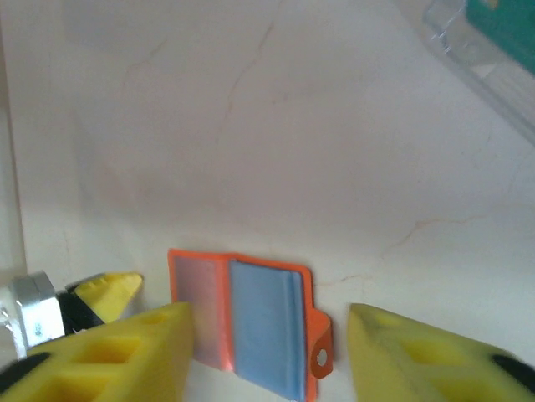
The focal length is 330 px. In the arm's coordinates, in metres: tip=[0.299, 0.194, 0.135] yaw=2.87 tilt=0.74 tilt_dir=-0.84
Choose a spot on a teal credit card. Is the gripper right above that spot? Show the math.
Teal credit card: at (506, 21)
Going straight down, the gripper lands at: (397, 243)
Gap right in the picture ≈ 0.044 m
Gap up in the picture ≈ 0.110 m
Picture right, in the arm's axes = (cos(yaw), sin(yaw)) = (cos(2.87), sin(2.87)) = (-0.963, 0.268)
Picture up, in the arm's axes = (-sin(yaw), cos(yaw)) = (-0.268, -0.963)
Move = gap right × picture right + gap up × picture up = 0.044 × (-0.963, 0.268) + 0.110 × (-0.268, -0.963) = (-0.072, -0.094) m
New position = tip + move = (0.299, 0.194) + (-0.072, -0.094) = (0.227, 0.100) m
Distance to move = √((-0.072)² + (-0.094)²) = 0.118 m
Lined up (within 0.02 m)? 0.118 ≥ 0.02, so no
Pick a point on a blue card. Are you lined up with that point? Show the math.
Blue card: at (267, 326)
Going straight down, the gripper lands at: (397, 243)
Gap right in the picture ≈ -0.090 m
Gap up in the picture ≈ -0.076 m
Picture right, in the arm's axes = (cos(yaw), sin(yaw)) = (cos(2.87), sin(2.87)) = (-0.963, 0.268)
Picture up, in the arm's axes = (-sin(yaw), cos(yaw)) = (-0.268, -0.963)
Move = gap right × picture right + gap up × picture up = -0.090 × (-0.963, 0.268) + (-0.076) × (-0.268, -0.963) = (0.107, 0.049) m
New position = tip + move = (0.299, 0.194) + (0.107, 0.049) = (0.406, 0.243) m
Distance to move = √(0.107² + 0.049²) = 0.118 m
Lined up (within 0.02 m)? 0.118 ≥ 0.02, so no
